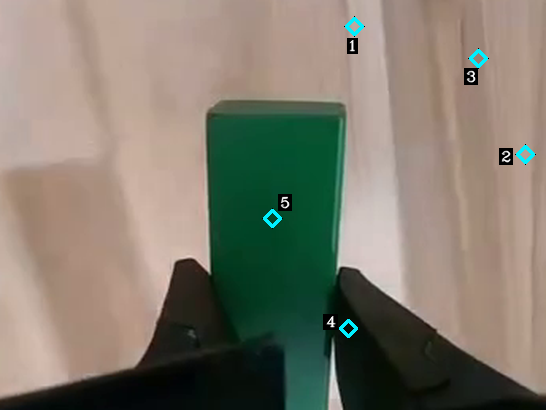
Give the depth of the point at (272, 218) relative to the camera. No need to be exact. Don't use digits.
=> Ninety millimetres
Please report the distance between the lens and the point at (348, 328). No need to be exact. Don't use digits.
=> Eighty-seven millimetres
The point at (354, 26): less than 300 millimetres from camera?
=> Yes
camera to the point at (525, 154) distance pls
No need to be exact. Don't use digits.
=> One hundred sixty-six millimetres
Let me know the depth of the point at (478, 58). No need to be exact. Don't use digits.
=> One hundred fifty-eight millimetres
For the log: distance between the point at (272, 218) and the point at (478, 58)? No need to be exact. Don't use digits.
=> One hundred four millimetres
